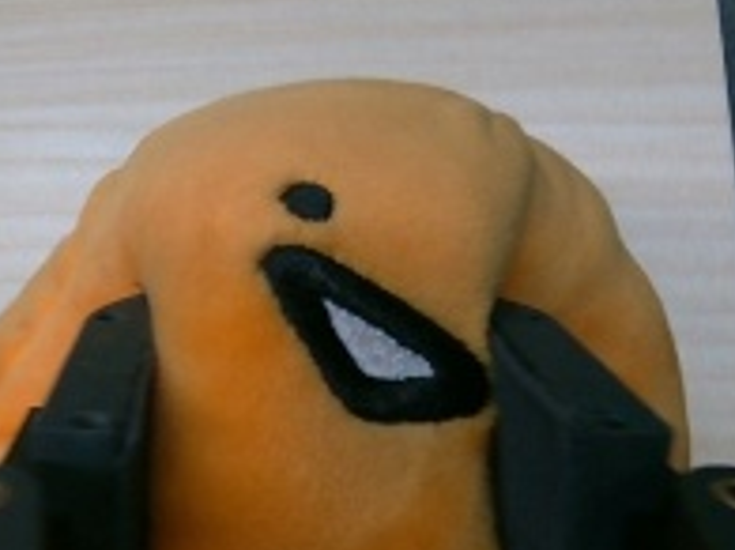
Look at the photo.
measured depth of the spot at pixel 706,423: 18 cm
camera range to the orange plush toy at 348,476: 8 cm
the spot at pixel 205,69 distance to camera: 23 cm
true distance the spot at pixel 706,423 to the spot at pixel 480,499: 11 cm
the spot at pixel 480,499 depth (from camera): 9 cm
